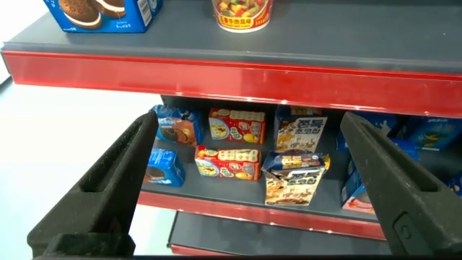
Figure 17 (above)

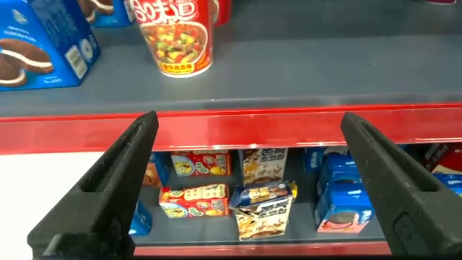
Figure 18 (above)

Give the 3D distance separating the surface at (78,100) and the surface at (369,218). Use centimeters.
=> ~51.0 cm.
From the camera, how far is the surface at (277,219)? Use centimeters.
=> ~45.9 cm.
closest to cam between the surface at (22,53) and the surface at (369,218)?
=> The surface at (22,53).
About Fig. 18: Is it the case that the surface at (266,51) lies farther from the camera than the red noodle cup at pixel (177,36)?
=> Yes.
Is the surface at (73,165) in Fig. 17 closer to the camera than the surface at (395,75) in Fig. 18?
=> No.
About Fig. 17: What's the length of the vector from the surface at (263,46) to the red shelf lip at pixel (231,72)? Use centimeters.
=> ~4.2 cm.
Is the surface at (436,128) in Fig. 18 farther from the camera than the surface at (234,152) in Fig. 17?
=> No.
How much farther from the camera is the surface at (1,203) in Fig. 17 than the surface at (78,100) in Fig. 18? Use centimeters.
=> 83.7 cm.
